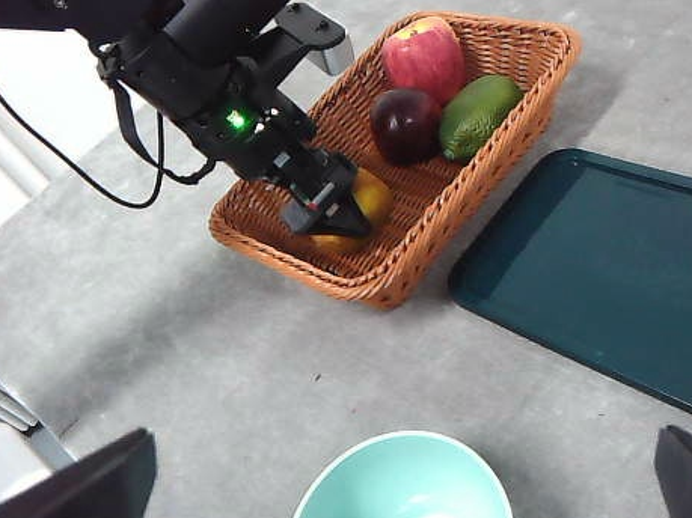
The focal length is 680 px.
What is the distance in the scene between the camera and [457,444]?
35.0 centimetres

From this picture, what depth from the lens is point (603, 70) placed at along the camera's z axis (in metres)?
0.576

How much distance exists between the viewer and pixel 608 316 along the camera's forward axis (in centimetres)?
41.9

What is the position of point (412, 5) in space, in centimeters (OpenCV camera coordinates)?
(7.5, -28.3, 76.8)

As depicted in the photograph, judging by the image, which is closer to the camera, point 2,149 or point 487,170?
point 487,170

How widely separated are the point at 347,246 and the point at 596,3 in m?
0.351

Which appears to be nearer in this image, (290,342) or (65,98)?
(290,342)

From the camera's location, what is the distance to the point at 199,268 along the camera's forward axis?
614 millimetres

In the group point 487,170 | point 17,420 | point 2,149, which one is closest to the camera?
point 487,170

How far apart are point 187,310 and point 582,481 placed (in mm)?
351

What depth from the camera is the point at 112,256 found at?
676mm

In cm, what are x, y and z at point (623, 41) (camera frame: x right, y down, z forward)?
(24.4, -19.2, 59.0)

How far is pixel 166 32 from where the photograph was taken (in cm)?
39.3

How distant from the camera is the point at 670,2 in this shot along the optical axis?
600 millimetres

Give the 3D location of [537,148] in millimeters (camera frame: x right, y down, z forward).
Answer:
(156, -91, 547)

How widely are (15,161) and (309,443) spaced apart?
3.997 ft

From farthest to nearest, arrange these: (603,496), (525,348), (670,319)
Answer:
(525,348), (670,319), (603,496)

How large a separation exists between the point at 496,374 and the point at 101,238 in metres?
0.443

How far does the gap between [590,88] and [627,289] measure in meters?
0.220

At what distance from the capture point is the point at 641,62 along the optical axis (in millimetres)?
564

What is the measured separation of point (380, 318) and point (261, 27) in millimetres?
212

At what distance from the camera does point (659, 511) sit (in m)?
0.341

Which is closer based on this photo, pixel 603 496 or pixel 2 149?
pixel 603 496
